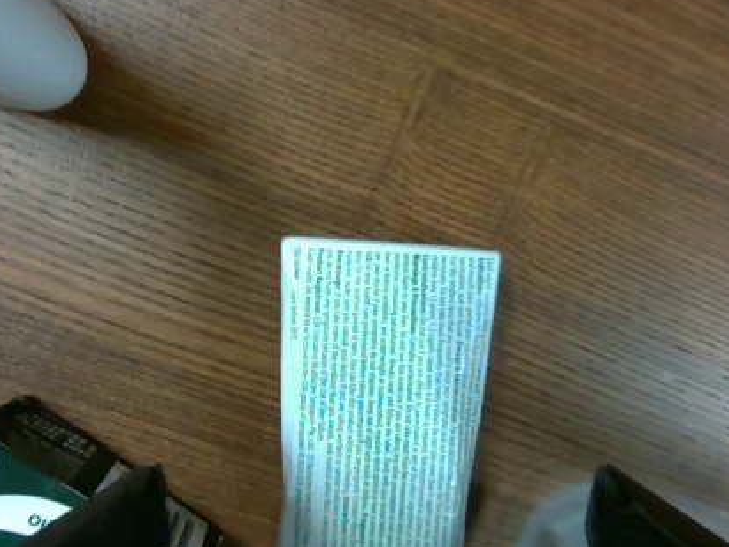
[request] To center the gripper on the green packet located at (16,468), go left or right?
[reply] Left
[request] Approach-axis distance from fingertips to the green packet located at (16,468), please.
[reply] 1.0in
